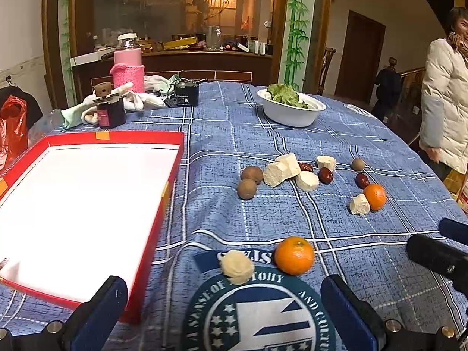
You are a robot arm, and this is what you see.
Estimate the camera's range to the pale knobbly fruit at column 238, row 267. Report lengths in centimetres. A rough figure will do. 17cm.
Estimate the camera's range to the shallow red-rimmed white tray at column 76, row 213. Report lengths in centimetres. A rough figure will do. 22cm.
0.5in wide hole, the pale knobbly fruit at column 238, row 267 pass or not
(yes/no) No.
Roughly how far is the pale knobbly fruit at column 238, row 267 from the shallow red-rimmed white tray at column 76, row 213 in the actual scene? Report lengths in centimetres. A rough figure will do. 18cm.
